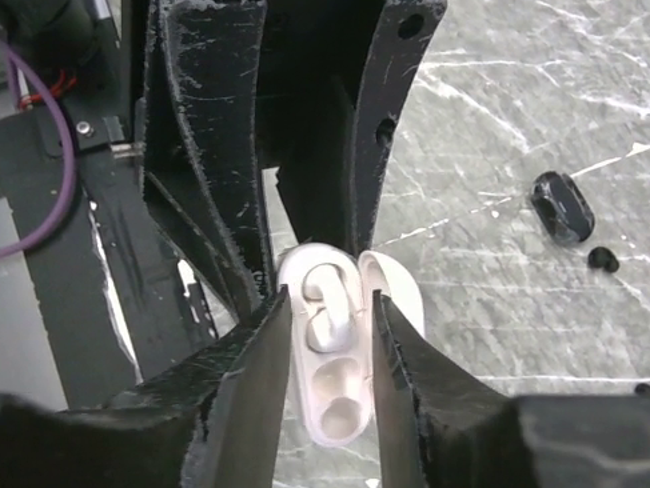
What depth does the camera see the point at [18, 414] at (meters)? About 0.035 m
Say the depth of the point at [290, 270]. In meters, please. About 0.156 m
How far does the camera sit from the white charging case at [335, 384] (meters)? About 0.163 m
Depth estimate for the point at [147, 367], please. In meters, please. About 0.404 m
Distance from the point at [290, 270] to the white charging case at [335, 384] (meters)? About 0.039 m
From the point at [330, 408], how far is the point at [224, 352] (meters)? About 0.076 m
